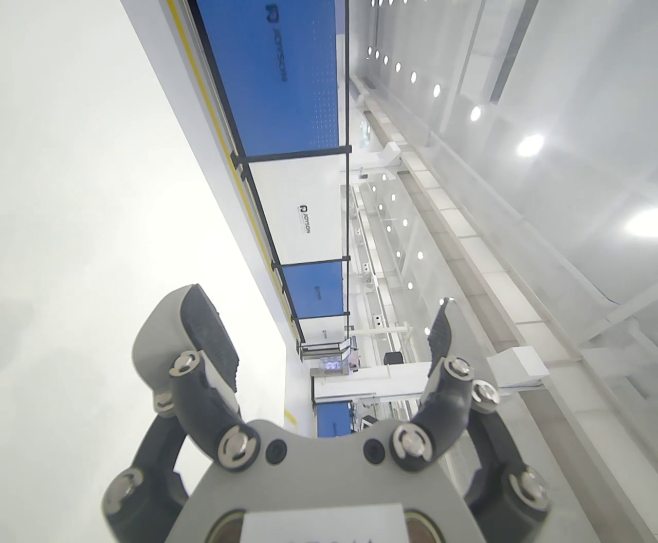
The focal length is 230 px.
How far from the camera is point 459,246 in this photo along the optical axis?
3649mm

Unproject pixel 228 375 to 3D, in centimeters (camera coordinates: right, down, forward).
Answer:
(-3.7, 4.3, 9.5)

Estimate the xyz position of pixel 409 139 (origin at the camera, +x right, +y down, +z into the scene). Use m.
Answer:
(2.091, -3.061, 5.266)

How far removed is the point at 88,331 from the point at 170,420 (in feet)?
0.58

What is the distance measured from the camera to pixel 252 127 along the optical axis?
5.087 ft

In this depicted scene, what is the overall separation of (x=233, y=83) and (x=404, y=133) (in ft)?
17.13

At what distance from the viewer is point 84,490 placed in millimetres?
182

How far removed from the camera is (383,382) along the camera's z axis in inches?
133.07

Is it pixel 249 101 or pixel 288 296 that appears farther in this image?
pixel 288 296

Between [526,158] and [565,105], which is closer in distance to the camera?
[565,105]

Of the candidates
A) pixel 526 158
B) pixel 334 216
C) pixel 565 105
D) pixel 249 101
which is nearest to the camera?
pixel 249 101

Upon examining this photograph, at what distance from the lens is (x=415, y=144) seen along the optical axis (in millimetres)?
5079

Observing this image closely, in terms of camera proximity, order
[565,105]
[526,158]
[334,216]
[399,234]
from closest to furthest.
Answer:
[334,216], [565,105], [526,158], [399,234]

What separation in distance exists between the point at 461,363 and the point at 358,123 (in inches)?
288.41

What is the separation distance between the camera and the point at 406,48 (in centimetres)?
489.3

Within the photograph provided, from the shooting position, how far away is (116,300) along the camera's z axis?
214mm

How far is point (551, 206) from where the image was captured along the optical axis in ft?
8.68

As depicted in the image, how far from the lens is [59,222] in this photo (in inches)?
6.63

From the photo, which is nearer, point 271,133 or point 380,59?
point 271,133

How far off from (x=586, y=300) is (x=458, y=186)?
2.44m

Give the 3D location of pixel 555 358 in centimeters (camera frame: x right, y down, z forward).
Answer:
(262.2, 95.3, 252.9)

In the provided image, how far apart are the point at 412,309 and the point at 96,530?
517.6 centimetres

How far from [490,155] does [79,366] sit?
454.8cm
